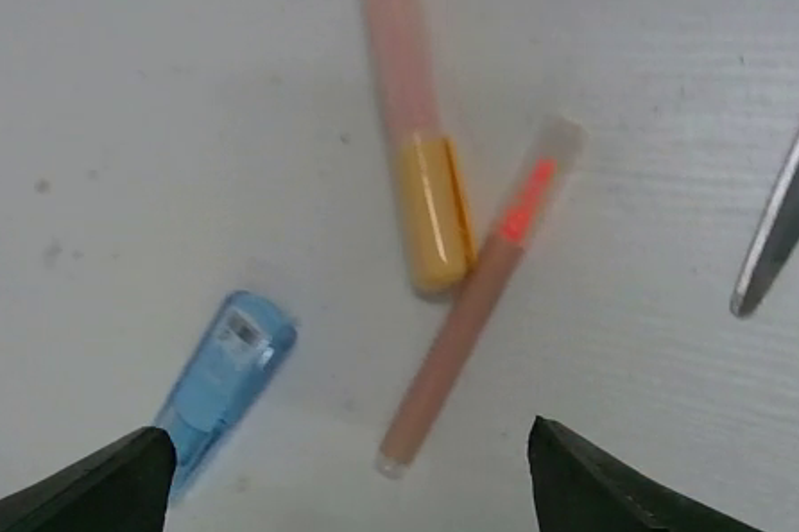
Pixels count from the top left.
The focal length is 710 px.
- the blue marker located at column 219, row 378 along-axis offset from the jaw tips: 62 mm.
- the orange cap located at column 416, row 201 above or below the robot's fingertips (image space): Above.
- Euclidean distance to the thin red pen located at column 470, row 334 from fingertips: 79 mm.
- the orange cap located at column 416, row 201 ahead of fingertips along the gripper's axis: 87 mm.
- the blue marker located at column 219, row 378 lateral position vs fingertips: Left by 46 mm.
